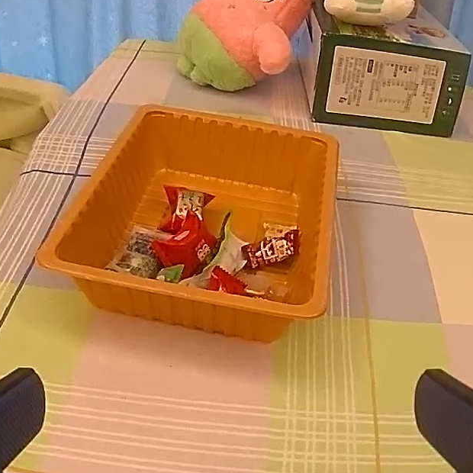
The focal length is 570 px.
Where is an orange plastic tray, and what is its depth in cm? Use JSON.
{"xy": [277, 174], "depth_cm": 61.4}
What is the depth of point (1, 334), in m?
0.432
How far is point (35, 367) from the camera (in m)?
0.411
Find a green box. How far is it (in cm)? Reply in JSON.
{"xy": [400, 75], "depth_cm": 71.4}
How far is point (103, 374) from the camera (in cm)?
41.3
